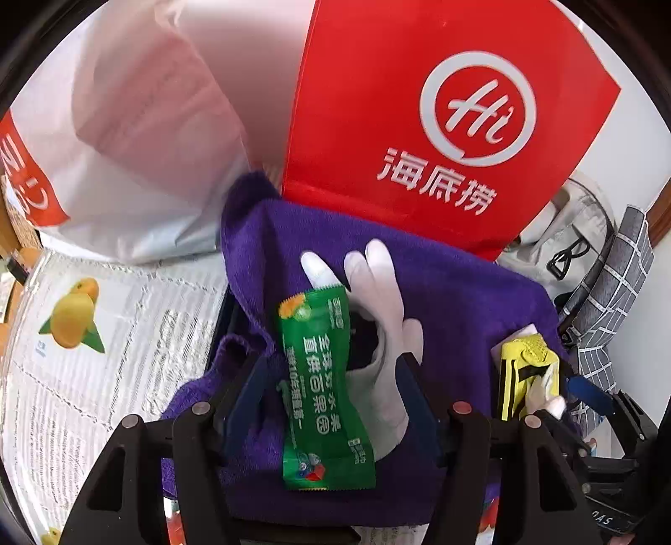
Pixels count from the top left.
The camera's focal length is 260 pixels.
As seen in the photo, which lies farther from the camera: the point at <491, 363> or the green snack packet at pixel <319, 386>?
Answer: the point at <491, 363>
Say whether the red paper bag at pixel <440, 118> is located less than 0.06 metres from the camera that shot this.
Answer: no
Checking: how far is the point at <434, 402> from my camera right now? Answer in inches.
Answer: 3.0 inches
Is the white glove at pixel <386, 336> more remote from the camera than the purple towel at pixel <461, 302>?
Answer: no
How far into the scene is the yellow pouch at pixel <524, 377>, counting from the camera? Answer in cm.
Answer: 15.7 centimetres
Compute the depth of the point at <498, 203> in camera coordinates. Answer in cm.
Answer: 17.0 centimetres
